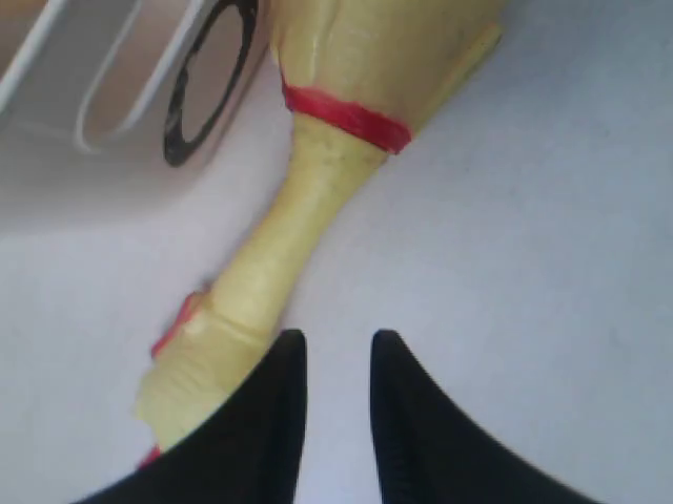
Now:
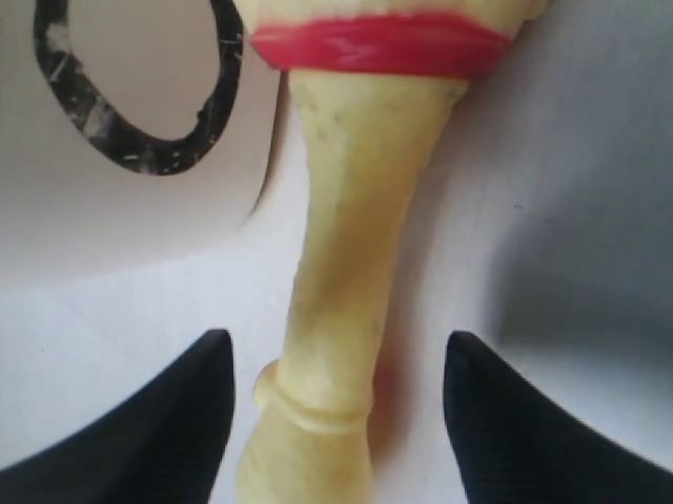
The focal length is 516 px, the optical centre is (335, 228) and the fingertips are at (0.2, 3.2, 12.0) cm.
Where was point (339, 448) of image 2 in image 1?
[257, 355]
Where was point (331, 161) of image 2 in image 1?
[328, 178]
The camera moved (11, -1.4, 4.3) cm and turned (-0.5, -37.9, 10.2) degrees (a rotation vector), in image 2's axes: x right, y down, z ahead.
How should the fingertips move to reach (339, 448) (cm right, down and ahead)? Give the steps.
In image 1: (257, 355)
Lens distortion: small
With the camera's turn undone = (257, 355) rotated by (0.5, 37.9, -10.2) degrees = (652, 348)
Disparity in x = 652 - 339 = 313 px
Pixels from centre = 652 - 335 = 317 px
Depth = (focal length * move right - pixels from centre * move ahead) / disparity = (516 * 11 - 317 * 4.3) / 313 = (5676 - 1363.1) / 313 = 4312.9 / 313 = 13.8 cm
Right of the camera = (x - centre x) * depth / focal length = (339 - 335) * 13.8 / 516 = 0.1 cm
Down from the camera = (y - centre y) * depth / focal length = (448 - 228) * 13.8 / 516 = 5.9 cm
From the fingertips = (right, down, depth) - fingertips = (0.1, 5.9, 13.8) - (0.2, 3.2, 12.0) = (-0.1, 2.7, 1.8) cm
Is that point where the fingertips would close? no
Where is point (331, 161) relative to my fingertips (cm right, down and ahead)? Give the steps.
In image 1: (328, 178)
Lens distortion: small
With the camera's turn undone = (328, 178) rotated by (0.5, 37.9, -10.2) degrees = (710, 126)
Disparity in x = 710 - 331 = 379 px
Pixels from centre = 710 - 335 = 375 px
Depth = (focal length * move right - pixels from centre * move ahead) / disparity = (516 * 11 - 375 * 4.3) / 379 = (5676 - 1612.5) / 379 = 4063.5 / 379 = 10.7 cm
Right of the camera = (x - centre x) * depth / focal length = (331 - 335) * 10.7 / 516 = -0.1 cm
Down from the camera = (y - centre y) * depth / focal length = (161 - 228) * 10.7 / 516 = -1.4 cm
From the fingertips = (right, down, depth) - fingertips = (-0.1, -1.4, 10.7) - (0.2, 3.2, 12.0) = (-0.3, -4.6, -1.3) cm
Is that point where the fingertips would close? no
